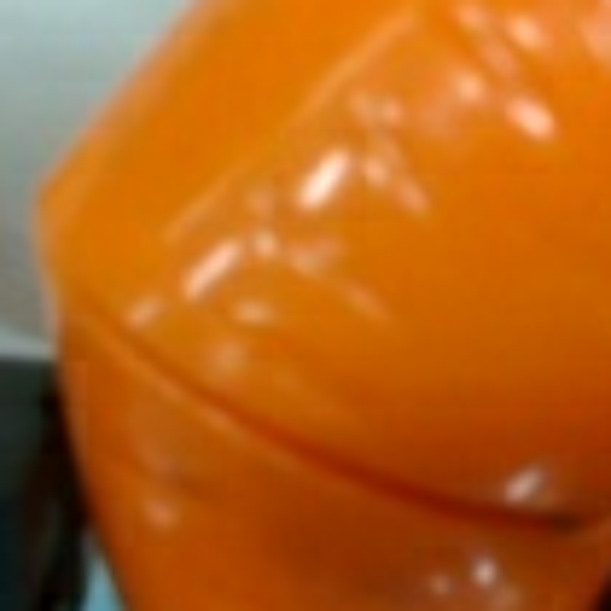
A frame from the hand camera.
1. What depth would a depth sensor at the camera report for point <90, 49> in metres?
Looks like 0.108 m.
2. Is the gap between the camera and point <2, 101> smaller than 0.2 m?
Yes
3. How far is point <55, 49> located from point <2, 264> in metres?
Just about 0.027 m.
